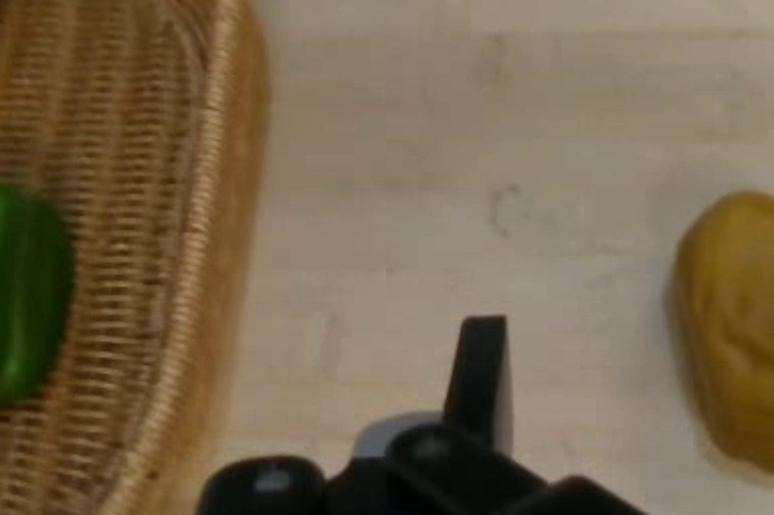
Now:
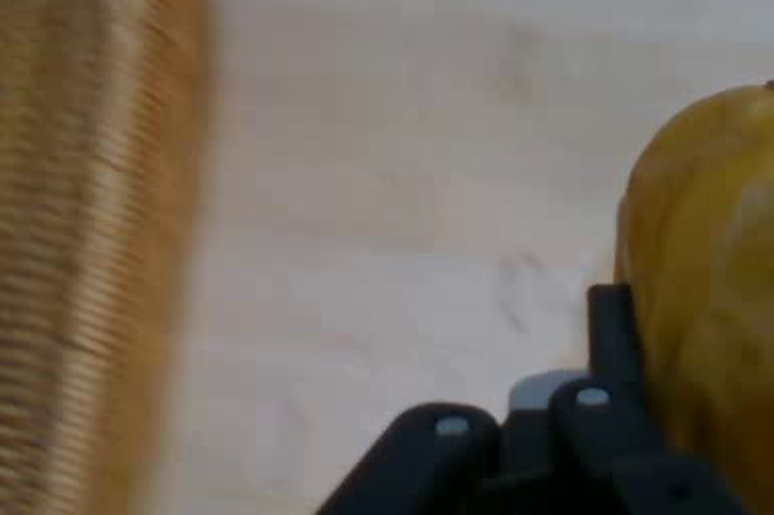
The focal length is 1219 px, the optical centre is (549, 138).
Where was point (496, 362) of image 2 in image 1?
[489, 260]
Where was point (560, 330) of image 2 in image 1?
[539, 234]
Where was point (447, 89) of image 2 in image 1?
[443, 84]
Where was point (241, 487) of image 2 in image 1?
[297, 380]
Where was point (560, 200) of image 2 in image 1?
[531, 149]
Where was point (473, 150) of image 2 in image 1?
[464, 122]
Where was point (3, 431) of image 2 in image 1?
[108, 355]
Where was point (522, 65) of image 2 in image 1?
[497, 61]
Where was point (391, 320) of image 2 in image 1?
[408, 247]
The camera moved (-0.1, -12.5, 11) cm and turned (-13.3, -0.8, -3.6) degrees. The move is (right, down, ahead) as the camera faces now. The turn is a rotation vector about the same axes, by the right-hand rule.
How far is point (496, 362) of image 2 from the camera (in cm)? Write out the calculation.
In image 1: (489, 260)
Lens distortion: small
Corrected for the turn = (489, 260) rotated by (13.3, 0.8, 3.6) degrees = (507, -28)
Parallax in y = -28 - 362 = -390 px
Pixels from centre = -28 - 138 = -166 px
Depth = (focal length · move down - pixels from centre · move ahead) / parallax = (1219 · (-12.5) - (-166) · 11) / (-390) = (-15237.5 - (-1826)) / (-390) = -13411.5 / (-390) = 34.4 cm
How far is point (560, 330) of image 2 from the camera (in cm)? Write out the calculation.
In image 1: (539, 234)
Lens distortion: small
Corrected for the turn = (539, 234) rotated by (13.3, 0.8, 3.6) degrees = (559, -51)
Parallax in y = -51 - 330 = -381 px
Pixels from centre = -51 - 138 = -189 px
Depth = (focal length · move down - pixels from centre · move ahead) / parallax = (1219 · (-12.5) - (-189) · 11) / (-381) = (-15237.5 - (-2079)) / (-381) = -13158.5 / (-381) = 34.5 cm
